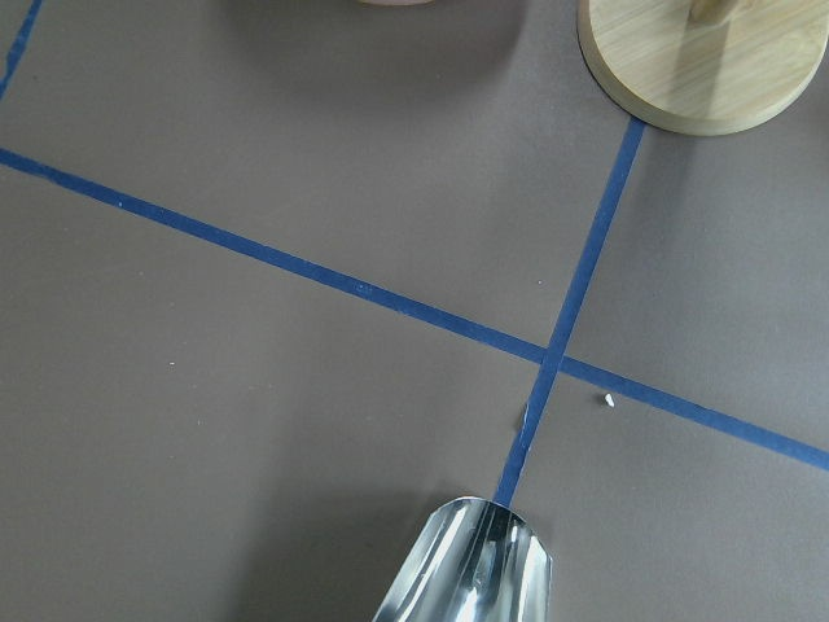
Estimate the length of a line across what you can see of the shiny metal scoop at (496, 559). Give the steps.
Physical span ≈ 8.1 cm
Edge pixels: (406, 559), (551, 559)
Span in pixels = 551 − 406 = 145 px
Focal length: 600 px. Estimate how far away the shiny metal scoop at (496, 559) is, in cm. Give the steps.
Distance = focal length × physical span ÷ span in pixels = 600 × 8.1 ÷ 145 = 33.5 cm
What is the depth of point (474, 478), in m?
0.349
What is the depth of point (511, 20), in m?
0.383
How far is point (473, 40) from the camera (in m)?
0.382
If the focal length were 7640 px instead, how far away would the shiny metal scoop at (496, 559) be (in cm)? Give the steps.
Distance = focal length × physical span ÷ span in pixels = 7640 × 8.1 ÷ 145 = 426.8 cm
